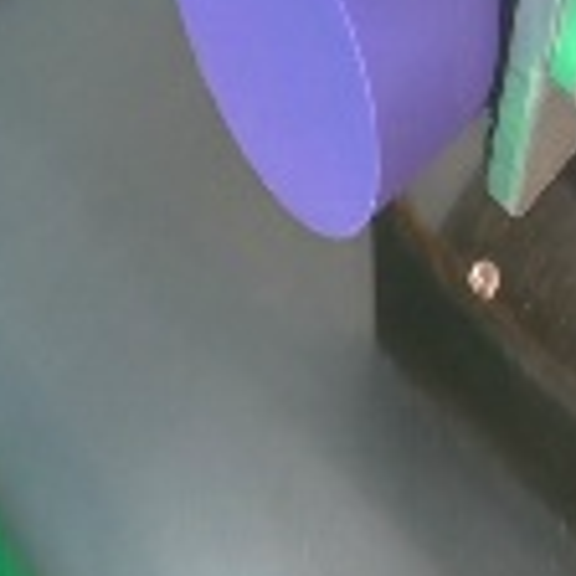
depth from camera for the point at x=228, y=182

12.0 inches

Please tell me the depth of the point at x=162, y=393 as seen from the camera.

10.9 inches

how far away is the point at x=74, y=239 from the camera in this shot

11.9 inches

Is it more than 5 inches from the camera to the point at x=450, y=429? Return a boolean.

true

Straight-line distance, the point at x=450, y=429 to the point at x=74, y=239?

5.7 inches

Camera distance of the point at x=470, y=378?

9.3 inches

